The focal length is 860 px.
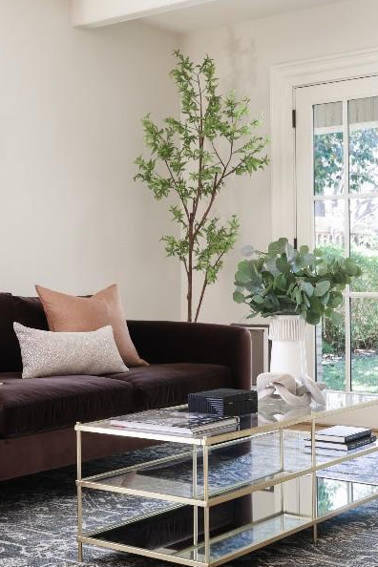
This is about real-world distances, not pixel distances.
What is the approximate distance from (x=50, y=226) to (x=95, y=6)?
1294 millimetres

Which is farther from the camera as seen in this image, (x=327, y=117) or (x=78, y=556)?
(x=327, y=117)

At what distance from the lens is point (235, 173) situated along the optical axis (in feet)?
17.7

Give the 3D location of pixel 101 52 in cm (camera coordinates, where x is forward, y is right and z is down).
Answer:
(529, -54, -142)

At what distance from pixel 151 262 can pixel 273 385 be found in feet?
8.61

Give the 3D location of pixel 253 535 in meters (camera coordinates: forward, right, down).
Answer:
(2.61, 0.19, 0.76)

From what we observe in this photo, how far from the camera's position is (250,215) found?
563 cm

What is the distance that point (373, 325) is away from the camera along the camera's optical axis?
5.14 m

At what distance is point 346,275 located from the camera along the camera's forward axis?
3297 mm

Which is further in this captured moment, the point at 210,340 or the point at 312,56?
the point at 312,56

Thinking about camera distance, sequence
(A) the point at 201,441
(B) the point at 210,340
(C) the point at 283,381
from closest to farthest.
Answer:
(A) the point at 201,441 < (C) the point at 283,381 < (B) the point at 210,340

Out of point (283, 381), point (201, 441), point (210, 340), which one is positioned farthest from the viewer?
point (210, 340)

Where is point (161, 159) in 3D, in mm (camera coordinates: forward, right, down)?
(5556, -175, -796)

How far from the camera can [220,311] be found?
5.77 meters

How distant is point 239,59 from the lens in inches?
223

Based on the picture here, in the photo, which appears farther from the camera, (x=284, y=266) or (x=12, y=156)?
(x=12, y=156)

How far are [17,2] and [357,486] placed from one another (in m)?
3.15

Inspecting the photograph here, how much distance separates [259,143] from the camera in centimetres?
555

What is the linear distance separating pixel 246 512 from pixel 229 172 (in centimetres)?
300

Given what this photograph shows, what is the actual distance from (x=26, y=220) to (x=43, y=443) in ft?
5.74

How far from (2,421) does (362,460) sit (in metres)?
1.85

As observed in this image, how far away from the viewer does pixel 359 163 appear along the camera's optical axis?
5.19m

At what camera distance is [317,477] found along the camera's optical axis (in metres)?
3.42
